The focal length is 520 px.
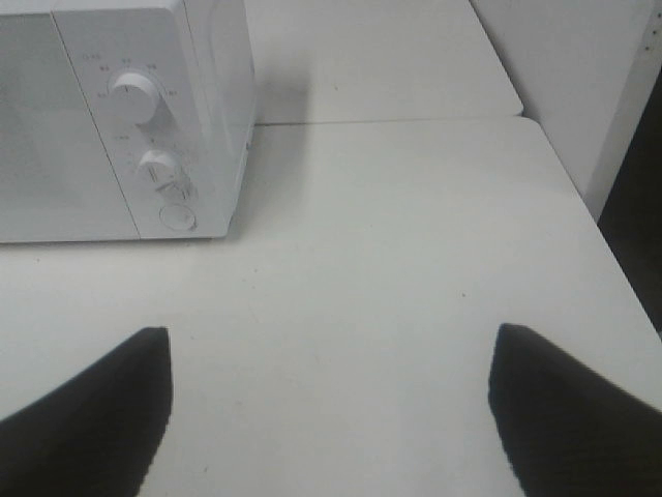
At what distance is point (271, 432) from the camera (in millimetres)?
407

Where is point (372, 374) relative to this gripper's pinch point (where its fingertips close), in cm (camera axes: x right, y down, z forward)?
(3.5, 9.2, 31.9)

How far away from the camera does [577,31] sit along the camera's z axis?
0.596 m

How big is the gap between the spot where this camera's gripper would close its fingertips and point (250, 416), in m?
0.326

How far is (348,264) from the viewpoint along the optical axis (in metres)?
0.533

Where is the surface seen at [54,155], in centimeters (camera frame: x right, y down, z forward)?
(-25.5, -6.7, 48.0)

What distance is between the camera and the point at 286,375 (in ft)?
1.451

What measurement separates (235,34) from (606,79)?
0.410m

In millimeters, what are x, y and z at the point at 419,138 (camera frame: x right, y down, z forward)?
(119, -122, 697)

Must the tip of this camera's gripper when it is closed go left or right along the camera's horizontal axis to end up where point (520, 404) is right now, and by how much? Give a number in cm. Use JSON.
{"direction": "right", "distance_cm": 3.8}

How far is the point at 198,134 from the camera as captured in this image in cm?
46.3

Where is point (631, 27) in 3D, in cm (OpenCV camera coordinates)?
(28.0, -18.8, 48.7)

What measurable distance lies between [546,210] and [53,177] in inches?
20.25

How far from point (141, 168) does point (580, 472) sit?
0.449 meters

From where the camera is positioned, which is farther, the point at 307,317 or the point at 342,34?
the point at 342,34

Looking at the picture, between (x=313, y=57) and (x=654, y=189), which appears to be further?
(x=654, y=189)

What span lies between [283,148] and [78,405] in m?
0.624

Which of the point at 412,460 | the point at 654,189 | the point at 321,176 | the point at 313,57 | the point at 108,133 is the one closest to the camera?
the point at 412,460

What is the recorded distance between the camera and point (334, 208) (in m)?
0.599

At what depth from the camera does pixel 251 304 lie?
1.640ft

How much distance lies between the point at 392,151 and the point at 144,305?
1.181 ft

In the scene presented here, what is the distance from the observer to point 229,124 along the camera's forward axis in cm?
55.7

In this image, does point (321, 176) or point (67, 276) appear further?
point (321, 176)

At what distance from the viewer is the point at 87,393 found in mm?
86

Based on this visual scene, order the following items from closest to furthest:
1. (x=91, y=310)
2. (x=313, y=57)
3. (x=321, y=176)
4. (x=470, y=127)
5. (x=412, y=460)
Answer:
(x=412, y=460)
(x=91, y=310)
(x=321, y=176)
(x=470, y=127)
(x=313, y=57)

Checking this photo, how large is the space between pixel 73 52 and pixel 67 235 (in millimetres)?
213

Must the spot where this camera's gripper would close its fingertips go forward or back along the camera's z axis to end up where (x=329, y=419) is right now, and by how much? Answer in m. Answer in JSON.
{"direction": "forward", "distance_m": 0.292}
